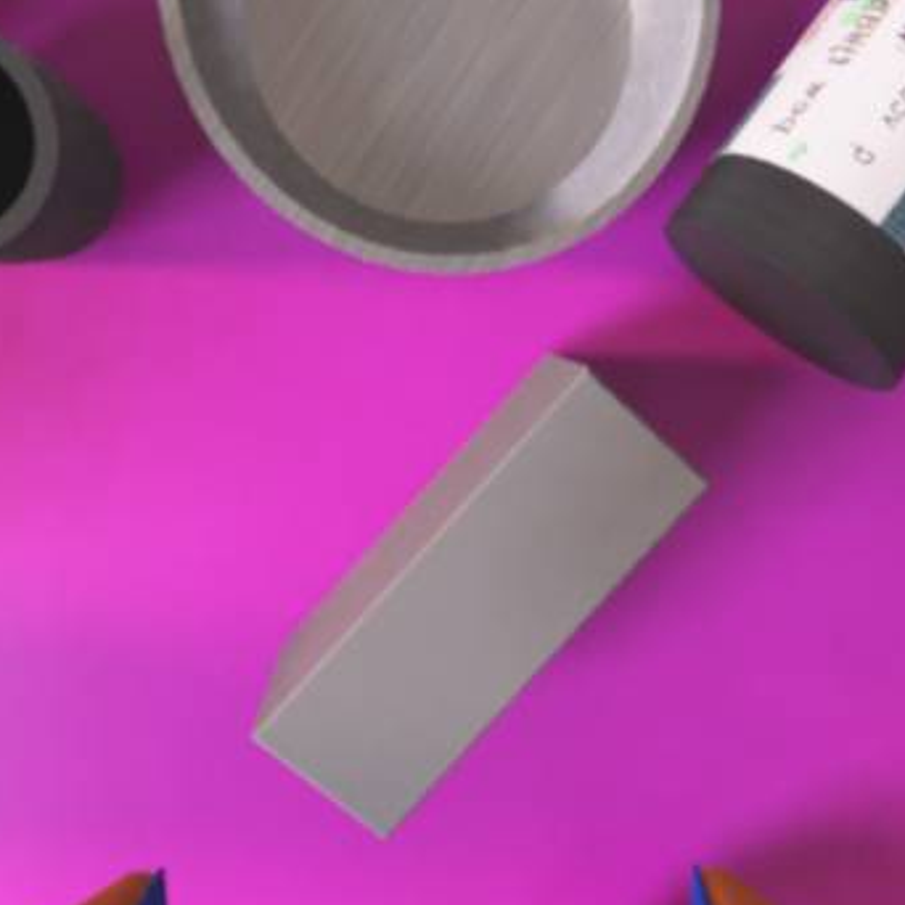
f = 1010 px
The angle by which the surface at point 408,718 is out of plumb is 90 deg.
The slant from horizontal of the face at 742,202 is 53 deg.
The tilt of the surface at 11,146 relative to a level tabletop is 0 deg.
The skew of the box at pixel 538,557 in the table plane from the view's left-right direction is 48 deg.
